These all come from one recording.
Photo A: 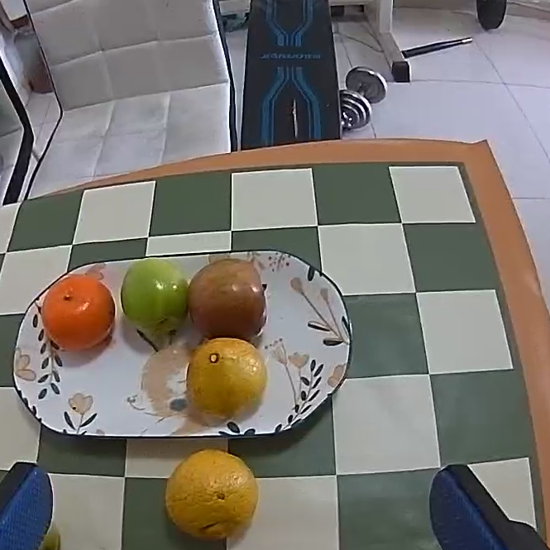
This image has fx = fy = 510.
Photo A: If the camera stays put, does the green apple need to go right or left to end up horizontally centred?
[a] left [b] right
b
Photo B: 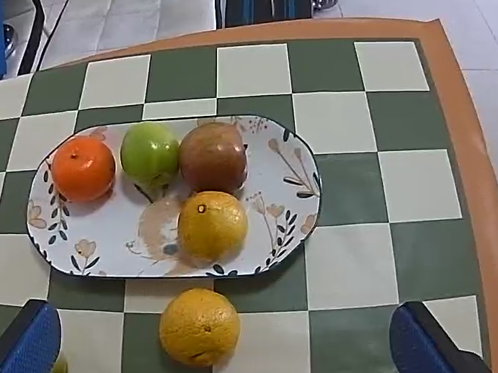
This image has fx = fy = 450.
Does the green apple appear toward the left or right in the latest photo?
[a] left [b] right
a
